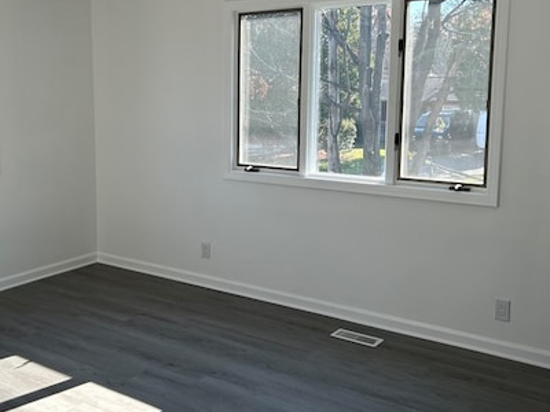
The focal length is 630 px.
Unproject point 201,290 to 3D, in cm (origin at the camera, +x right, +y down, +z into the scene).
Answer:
(-58, 65, 488)

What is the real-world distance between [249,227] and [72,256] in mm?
1691

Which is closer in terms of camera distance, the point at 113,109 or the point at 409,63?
the point at 409,63

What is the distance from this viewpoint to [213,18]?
15.0 feet

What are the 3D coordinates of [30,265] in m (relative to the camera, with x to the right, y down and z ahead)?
(-1.98, 0.49, 4.94)

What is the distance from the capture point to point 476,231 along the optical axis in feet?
12.6

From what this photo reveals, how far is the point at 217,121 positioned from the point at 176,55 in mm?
640

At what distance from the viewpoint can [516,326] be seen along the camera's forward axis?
3806 millimetres

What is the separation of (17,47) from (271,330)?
9.27 ft

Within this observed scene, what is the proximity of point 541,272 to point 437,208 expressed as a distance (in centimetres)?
65

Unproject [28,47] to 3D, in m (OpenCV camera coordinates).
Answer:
(-1.92, -1.23, 4.63)

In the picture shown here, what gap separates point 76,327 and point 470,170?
105 inches

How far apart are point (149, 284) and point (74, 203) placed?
39.3 inches

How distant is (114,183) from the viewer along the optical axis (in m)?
5.32

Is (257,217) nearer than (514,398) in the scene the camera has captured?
No

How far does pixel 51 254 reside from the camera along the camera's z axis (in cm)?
511

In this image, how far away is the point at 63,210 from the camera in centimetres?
516

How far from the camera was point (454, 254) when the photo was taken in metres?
3.93

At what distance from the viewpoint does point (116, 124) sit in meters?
5.22

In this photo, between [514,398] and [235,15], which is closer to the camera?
[514,398]

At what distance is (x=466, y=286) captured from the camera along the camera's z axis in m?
3.92
